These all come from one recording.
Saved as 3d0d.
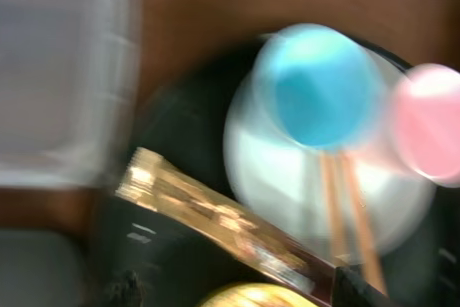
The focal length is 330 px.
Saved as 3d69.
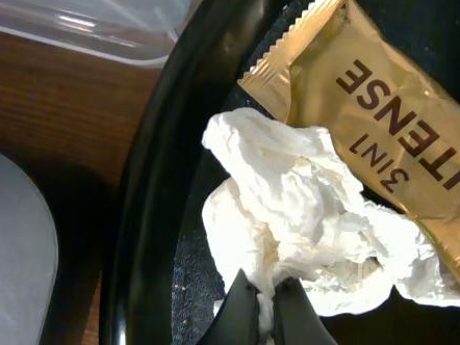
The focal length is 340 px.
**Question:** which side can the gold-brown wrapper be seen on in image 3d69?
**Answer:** right

